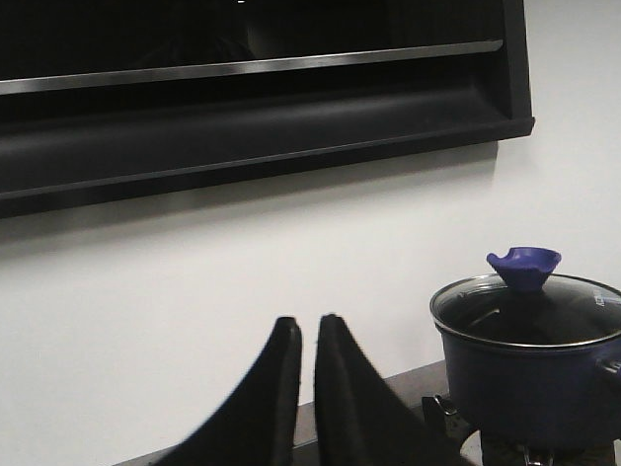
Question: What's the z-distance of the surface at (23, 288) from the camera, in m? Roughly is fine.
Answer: 0.56 metres

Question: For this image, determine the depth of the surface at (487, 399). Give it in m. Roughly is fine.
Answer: 0.40 metres

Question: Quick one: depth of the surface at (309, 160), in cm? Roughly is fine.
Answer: 57 centimetres

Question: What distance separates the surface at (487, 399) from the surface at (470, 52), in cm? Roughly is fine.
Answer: 43 centimetres

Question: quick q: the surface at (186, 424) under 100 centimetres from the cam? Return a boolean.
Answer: true

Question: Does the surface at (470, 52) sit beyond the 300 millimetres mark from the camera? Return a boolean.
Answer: true

